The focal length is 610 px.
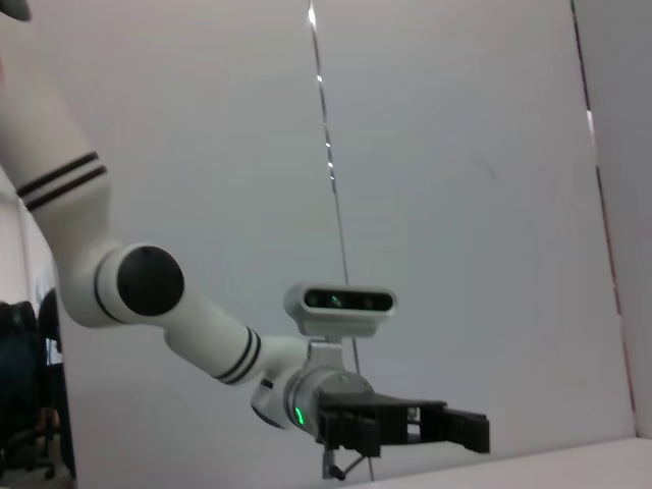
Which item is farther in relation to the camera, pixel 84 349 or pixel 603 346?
pixel 603 346

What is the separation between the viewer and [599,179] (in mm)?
928

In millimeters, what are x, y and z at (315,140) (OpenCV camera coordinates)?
(-25, -149, 865)

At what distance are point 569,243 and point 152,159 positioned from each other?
61.1cm

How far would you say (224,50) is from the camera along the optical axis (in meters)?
0.849

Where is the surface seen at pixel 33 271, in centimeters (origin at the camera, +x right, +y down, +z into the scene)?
(-121.5, 10.4, 252.5)

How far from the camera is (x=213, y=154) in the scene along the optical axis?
2.762ft

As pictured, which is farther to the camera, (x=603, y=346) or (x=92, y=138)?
(x=603, y=346)

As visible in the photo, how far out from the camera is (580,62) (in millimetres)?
934

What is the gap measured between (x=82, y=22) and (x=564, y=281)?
76.4cm

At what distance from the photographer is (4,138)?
438 mm

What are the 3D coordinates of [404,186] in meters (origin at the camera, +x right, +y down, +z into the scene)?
(0.103, -0.085, 0.886)

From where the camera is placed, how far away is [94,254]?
0.475 meters

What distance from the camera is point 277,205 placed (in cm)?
85.3

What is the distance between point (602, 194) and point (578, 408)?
0.319 meters

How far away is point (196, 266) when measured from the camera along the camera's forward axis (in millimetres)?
835

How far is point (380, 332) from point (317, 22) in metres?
0.446

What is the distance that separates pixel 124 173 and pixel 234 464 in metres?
0.417

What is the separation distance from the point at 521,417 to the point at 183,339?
0.581m

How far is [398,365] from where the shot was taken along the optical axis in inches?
34.57
